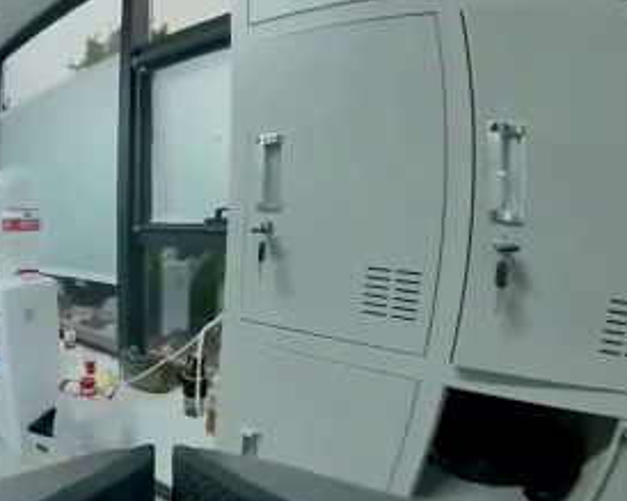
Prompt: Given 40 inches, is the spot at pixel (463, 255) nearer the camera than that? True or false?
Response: true

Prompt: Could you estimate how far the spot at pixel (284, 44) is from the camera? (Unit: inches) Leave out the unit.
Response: 19

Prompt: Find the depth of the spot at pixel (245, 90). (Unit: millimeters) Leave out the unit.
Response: 505

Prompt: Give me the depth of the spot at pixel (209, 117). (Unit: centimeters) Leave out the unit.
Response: 139

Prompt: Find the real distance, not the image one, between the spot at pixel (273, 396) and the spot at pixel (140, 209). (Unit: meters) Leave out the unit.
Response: 1.27

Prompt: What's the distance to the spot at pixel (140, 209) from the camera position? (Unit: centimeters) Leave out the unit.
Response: 146

